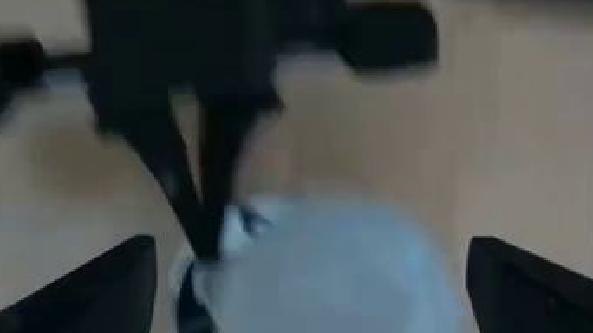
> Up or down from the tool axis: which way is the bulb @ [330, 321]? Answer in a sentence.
In the gripper's own frame, pointing straight at the bulb @ [330, 321] requires the gripper to move down.
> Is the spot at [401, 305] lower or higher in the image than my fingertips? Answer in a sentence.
The spot at [401, 305] is lower in the image.
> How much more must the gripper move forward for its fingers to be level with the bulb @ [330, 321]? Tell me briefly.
0.027 metres from the fingertips.
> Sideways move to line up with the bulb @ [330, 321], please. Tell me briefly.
0.009 metres right to line up with the bulb @ [330, 321].
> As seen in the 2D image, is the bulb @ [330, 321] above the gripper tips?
No.
